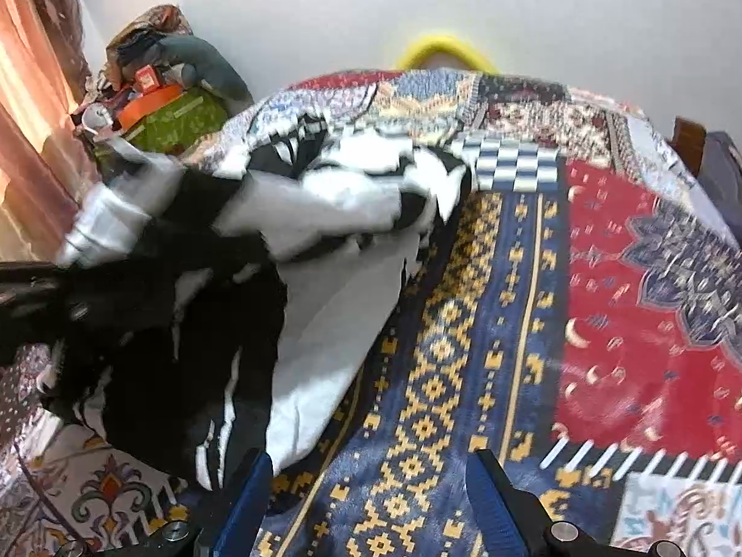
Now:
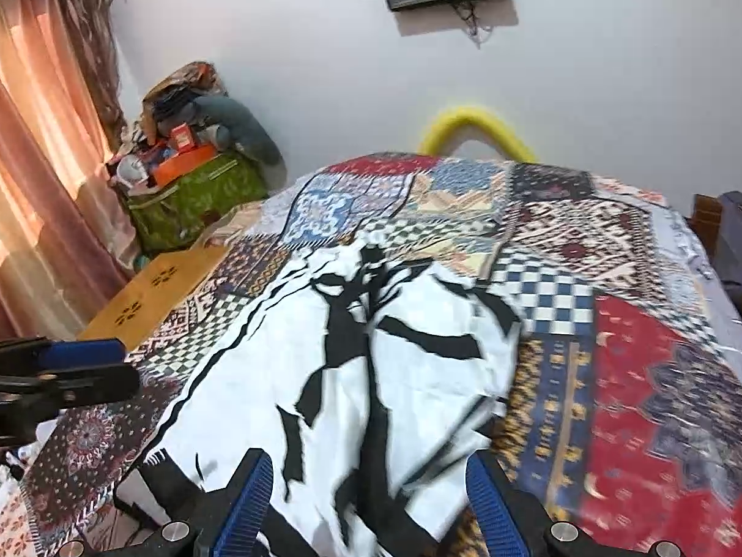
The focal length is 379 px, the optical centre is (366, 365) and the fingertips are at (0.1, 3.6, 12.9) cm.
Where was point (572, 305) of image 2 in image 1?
[537, 166]
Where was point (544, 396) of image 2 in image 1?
[507, 247]
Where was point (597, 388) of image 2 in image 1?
[570, 238]
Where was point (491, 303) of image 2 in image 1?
[438, 152]
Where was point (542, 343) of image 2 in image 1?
[503, 196]
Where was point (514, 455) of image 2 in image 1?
[472, 301]
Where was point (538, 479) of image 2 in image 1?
[504, 326]
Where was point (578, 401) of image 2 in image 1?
[548, 249]
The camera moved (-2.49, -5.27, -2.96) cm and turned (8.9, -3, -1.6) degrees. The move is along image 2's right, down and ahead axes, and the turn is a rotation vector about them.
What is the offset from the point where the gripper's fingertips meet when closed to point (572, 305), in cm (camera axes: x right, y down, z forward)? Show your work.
Same point in image 1: (537, 166)
Lens distortion: too large to triangulate
Estimated depth ≈ 25.7 cm
Right of the camera ≈ 15.8 cm
Down from the camera ≈ -4.7 cm
Offset = (right, down, depth) − fingertips = (15.8, -4.7, 25.7) − (0.1, 3.6, 12.9) = (15.7, -8.3, 12.8) cm
Between the fingers? no
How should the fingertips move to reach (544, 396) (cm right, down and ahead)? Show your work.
Same point in image 1: (507, 247)
Lens distortion: too large to triangulate
Estimated depth ≈ 21.9 cm
Right of the camera ≈ 11.1 cm
Down from the camera ≈ 1.9 cm
Offset = (right, down, depth) − fingertips = (11.1, 1.9, 21.9) − (0.1, 3.6, 12.9) = (11.0, -1.7, 9.0) cm
Between the fingers? no
